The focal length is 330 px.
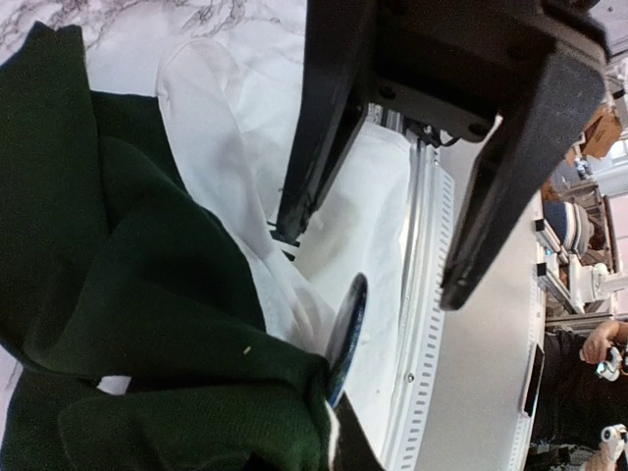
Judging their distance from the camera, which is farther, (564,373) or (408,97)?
(564,373)

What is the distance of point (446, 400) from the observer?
1.160 ft

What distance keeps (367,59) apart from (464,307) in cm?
39.1

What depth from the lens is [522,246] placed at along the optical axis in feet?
1.889

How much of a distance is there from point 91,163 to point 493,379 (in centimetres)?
55.6

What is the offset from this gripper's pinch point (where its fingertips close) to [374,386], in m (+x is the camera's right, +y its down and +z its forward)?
(0.058, 0.090, 0.188)

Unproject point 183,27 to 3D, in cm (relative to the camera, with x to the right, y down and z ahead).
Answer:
(-10.8, -17.1, 23.2)

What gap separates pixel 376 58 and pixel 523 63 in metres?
0.055

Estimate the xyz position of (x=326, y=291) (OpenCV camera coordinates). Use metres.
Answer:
(0.012, 0.048, 0.261)

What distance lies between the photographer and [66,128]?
0.520 feet

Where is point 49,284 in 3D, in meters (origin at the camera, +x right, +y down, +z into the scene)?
(-0.136, 0.028, 0.136)

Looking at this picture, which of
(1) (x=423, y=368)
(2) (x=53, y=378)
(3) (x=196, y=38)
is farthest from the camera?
(1) (x=423, y=368)

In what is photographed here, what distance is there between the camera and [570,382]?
2.218 ft

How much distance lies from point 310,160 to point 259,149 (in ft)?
0.538

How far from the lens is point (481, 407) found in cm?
40.0

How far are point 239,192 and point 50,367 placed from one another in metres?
0.159

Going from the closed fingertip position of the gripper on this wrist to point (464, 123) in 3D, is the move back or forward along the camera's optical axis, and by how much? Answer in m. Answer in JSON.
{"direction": "forward", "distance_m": 0.025}

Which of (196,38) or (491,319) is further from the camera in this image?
(491,319)

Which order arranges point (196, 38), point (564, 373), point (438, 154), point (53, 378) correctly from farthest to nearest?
1. point (564, 373)
2. point (438, 154)
3. point (196, 38)
4. point (53, 378)

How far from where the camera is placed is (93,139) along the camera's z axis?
169mm

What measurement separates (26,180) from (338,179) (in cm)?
23.6

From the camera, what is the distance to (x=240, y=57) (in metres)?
0.260

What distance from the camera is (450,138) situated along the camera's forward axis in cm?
46.7

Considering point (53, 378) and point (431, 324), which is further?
point (431, 324)

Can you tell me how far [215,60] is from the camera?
24.1cm

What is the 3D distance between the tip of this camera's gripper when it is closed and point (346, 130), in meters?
0.094

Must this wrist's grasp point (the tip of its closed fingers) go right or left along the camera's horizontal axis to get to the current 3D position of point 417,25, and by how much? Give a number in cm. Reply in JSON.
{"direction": "right", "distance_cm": 3.3}
